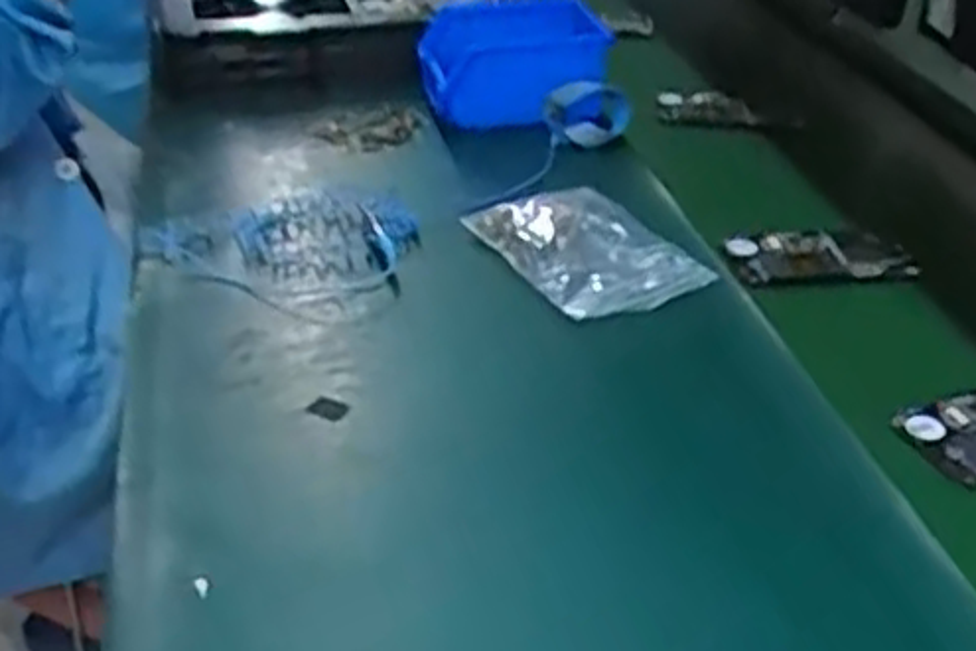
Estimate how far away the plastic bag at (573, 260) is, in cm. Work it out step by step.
Opposite edges: (461, 218), (716, 278)
Actual size ≈ 16.5 cm
Size in pixels = √((716 − 461)² + (278 − 218)²) = 262 px
Focal length ≈ 1200 px
Depth = focal length × actual size ÷ size in pixels = 1200 × 16.5 ÷ 262 = 75.6 cm
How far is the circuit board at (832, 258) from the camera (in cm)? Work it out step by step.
Opposite edges: (728, 260), (905, 252)
Actual size ≈ 12.0 cm
Size in pixels = √((905 − 728)² + (260 − 252)²) = 177 px
Depth = focal length × actual size ÷ size in pixels = 1200 × 12.0 ÷ 177 = 81.4 cm
